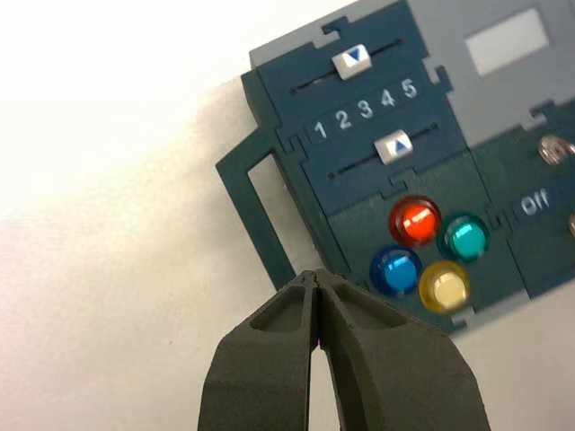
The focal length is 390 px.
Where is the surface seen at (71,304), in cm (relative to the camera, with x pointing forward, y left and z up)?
(31.7, 17.7, -7.3)

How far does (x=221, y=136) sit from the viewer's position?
1.024ft

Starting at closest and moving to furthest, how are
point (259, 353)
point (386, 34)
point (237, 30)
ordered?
1. point (259, 353)
2. point (386, 34)
3. point (237, 30)

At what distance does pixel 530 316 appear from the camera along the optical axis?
10.18 inches

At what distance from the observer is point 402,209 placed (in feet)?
0.788

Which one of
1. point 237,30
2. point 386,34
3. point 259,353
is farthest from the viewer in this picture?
point 237,30

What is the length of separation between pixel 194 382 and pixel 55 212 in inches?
7.12

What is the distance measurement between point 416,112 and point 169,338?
0.259m

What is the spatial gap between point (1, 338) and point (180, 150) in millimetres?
211

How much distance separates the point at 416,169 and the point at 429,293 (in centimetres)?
7.9

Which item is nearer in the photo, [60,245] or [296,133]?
[296,133]

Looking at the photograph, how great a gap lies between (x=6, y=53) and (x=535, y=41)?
1.217ft

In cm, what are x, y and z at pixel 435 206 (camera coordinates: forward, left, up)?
(24.1, -9.2, 0.5)

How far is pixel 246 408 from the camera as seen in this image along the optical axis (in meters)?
0.069

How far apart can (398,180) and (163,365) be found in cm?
24.3

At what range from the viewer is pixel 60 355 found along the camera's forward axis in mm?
318

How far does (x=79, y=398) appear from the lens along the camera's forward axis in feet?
1.052

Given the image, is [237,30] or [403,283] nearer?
[403,283]

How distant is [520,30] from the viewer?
0.237 meters

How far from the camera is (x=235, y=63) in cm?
30.9

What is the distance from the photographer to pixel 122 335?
0.322 meters

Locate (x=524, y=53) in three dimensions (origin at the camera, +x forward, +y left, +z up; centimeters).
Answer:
(23.8, -14.6, 10.0)
